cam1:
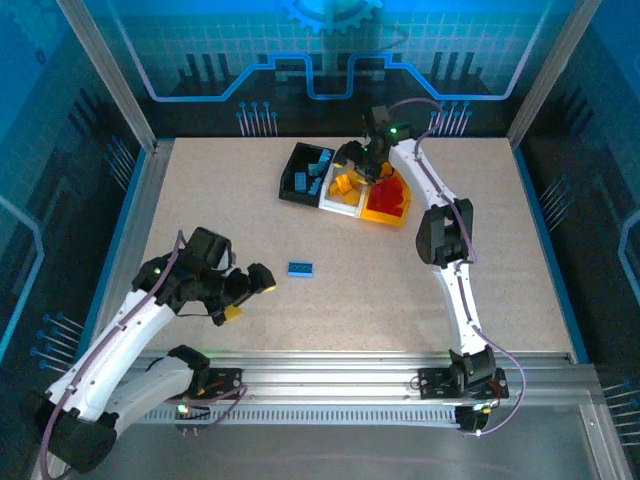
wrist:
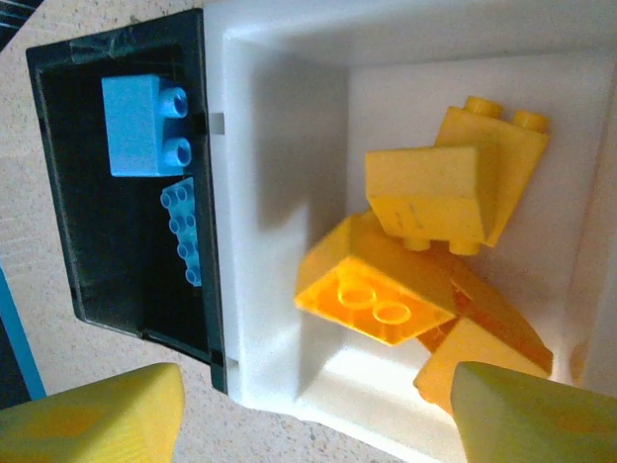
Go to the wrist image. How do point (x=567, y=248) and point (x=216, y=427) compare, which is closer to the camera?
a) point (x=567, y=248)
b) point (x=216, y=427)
a
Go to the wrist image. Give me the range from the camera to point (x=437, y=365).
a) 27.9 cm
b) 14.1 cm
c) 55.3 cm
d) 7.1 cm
b
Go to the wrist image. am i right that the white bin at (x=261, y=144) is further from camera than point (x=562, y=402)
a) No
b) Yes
b
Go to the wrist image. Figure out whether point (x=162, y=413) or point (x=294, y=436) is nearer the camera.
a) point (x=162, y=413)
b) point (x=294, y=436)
a
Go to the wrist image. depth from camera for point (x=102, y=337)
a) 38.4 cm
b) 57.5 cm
a
